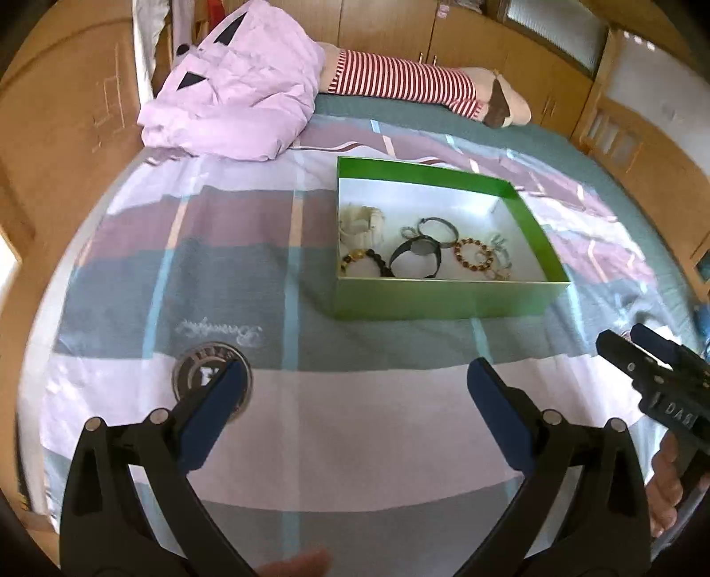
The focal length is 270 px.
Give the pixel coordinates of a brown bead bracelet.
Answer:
[474,254]

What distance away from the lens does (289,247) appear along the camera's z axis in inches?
12.88

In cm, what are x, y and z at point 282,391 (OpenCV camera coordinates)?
(-6.5, 9.7, 22.5)

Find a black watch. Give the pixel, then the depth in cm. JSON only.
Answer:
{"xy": [416, 257], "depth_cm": 33.8}

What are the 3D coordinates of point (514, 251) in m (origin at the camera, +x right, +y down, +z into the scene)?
(0.241, -0.048, 0.361)

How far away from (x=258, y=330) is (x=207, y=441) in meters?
0.195

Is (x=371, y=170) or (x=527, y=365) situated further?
(x=371, y=170)

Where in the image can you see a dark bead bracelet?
(360, 261)

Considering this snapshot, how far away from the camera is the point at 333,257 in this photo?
0.325 m

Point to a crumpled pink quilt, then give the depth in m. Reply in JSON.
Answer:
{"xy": [234, 89], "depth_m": 0.399}

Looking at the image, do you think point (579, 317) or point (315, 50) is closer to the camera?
point (579, 317)

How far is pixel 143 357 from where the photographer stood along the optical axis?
0.215 meters

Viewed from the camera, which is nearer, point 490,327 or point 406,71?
point 490,327

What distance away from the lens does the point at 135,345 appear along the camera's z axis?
0.220 metres

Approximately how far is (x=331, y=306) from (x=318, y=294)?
0.020m

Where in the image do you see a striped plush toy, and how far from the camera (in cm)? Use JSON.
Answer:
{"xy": [408, 89], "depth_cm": 75.8}

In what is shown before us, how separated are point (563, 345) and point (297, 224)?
39.7cm

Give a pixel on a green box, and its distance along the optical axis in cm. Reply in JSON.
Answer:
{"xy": [443, 299], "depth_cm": 25.3}

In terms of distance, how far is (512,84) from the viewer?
0.905m

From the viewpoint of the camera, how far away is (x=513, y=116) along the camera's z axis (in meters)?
0.764

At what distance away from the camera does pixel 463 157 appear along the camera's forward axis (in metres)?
0.547

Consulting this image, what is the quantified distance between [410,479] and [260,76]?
657mm

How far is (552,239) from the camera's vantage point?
0.395m
